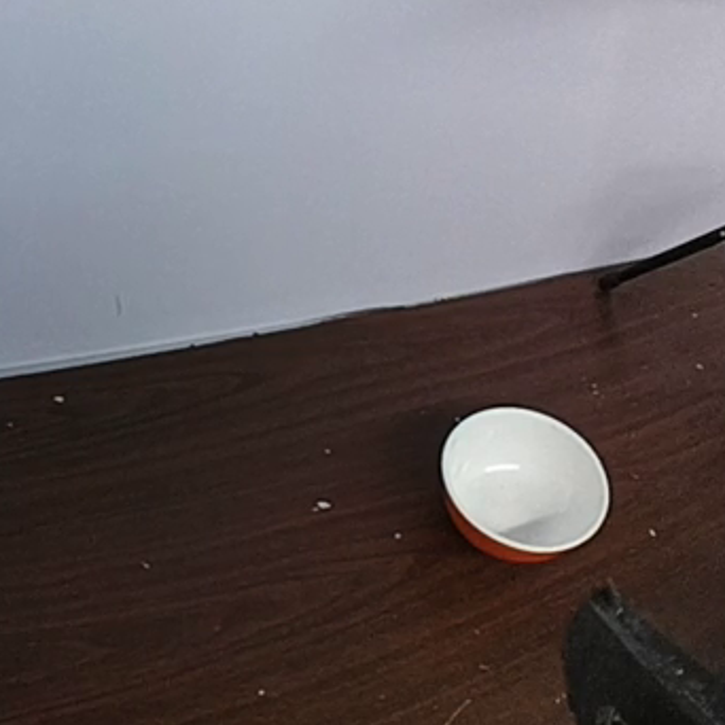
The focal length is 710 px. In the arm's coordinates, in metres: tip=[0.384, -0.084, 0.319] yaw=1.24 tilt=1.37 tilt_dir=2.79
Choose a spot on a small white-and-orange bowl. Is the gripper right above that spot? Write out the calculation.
Small white-and-orange bowl: at (528, 490)
Going straight down, the gripper lands: below the picture
Gap right in the picture: about 0.195 m
Gap up in the picture: about 0.244 m
Picture right, in the arm's axes = (cos(yaw), sin(yaw)) = (cos(1.24), sin(1.24)) = (0.325, 0.946)
Picture up, in the arm's axes = (-sin(yaw), cos(yaw)) = (-0.946, 0.325)
Move = gap right * picture right + gap up * picture up = 0.195 * (0.325, 0.946) + 0.244 * (-0.946, 0.325) = (-0.167, 0.264) m
New position = tip + move = (0.384, -0.084) + (-0.167, 0.264) = (0.217, 0.180) m
Distance to move = sqrt((-0.167)^2 + 0.264^2) = 0.312 m
Lined up (within 0.02 m)? 0.312 >= 0.02, so no
